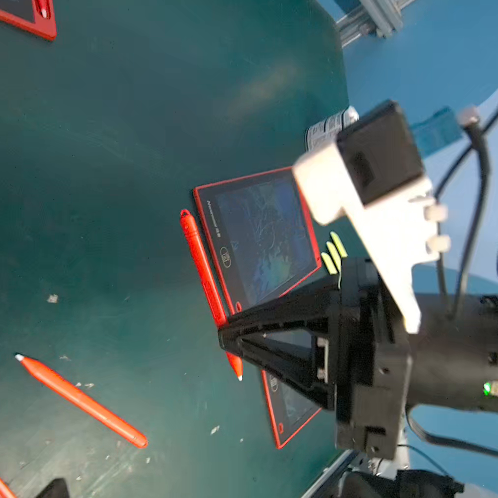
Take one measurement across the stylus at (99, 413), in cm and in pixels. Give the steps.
Real size ≈ 11.7 cm
Opposite edges: (15, 354), (146, 446)
Size in pixels = √((146 − 15)² + (446 − 354)²) = 160 px
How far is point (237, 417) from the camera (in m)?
0.339
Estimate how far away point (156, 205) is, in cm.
29.0
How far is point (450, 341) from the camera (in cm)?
15.4
